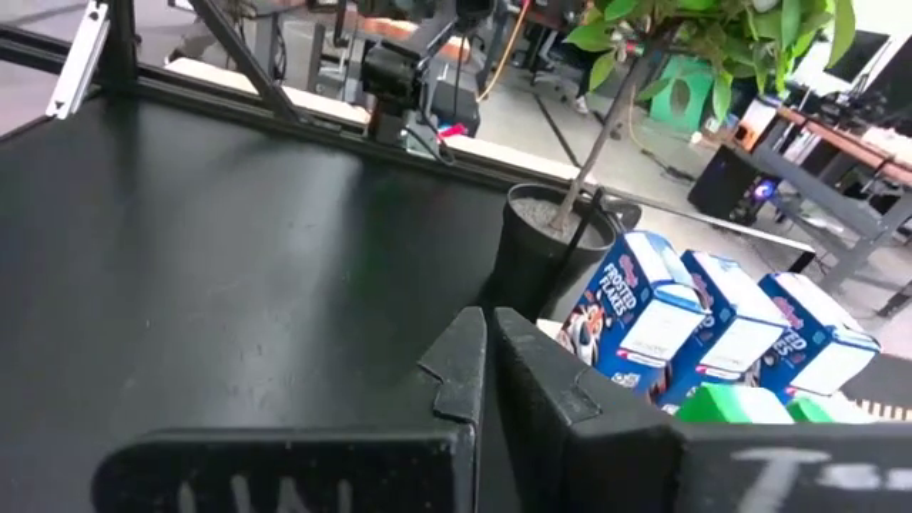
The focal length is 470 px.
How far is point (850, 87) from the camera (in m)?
3.174
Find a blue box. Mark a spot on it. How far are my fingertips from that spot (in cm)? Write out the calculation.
Where the fingertips would meet: at (498, 336), depth: about 10.9 cm
Blue box: at (637, 314), depth: about 28.6 cm
Ahead = object depth - fingertip depth = 28.6 - 10.9 = 17.7 cm
Right of the fingertips: about 10.3 cm
Down from the fingertips: about 1.7 cm
Distance = sqrt(ahead^2 + right^2 + down^2) = sqrt(17.7^2 + 10.3^2 + 1.7^2) = 20.5 cm
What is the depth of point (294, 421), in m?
0.319
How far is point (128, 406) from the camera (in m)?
0.292
